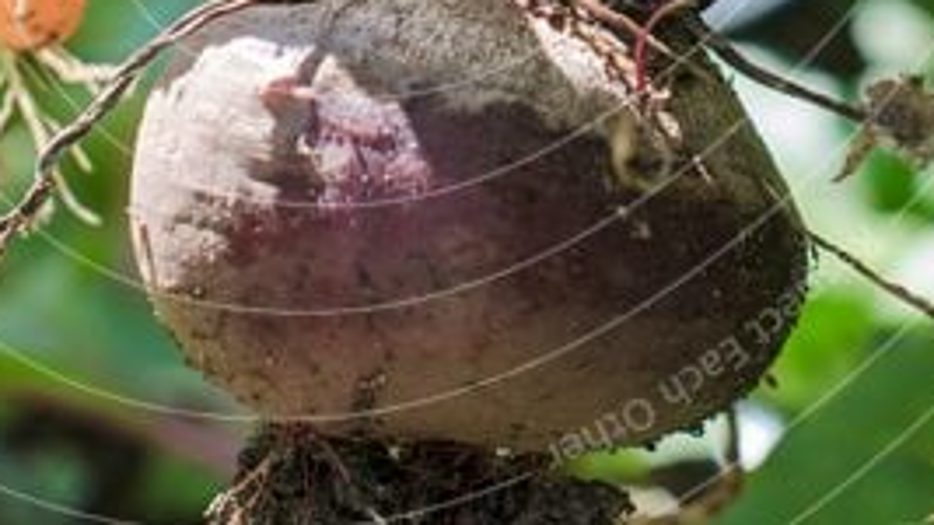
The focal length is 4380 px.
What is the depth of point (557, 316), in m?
0.45
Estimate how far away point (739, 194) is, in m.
0.46
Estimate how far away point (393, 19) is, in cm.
46.2
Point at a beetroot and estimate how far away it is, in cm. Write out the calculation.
Location: (463, 208)
Edge pixels: (141, 131), (799, 285)
Apparent size = √((799 − 141)² + (285 − 131)²) = 676 px
True size ≈ 7.0 cm
Distance = focal length × true size / apparent size = 4380 × 7.0 / 676 = 45.4 cm
